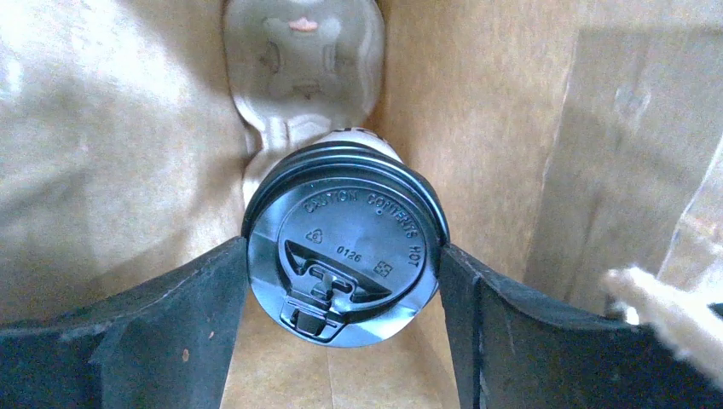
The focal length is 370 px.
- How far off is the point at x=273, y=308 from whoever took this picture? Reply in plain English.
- The point at x=273, y=308 sits 149 mm from the camera.
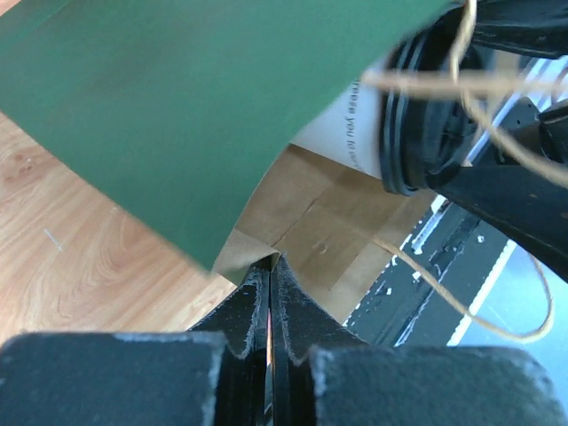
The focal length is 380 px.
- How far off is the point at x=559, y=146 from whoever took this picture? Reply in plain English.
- The point at x=559, y=146 sits 433 mm from the camera.
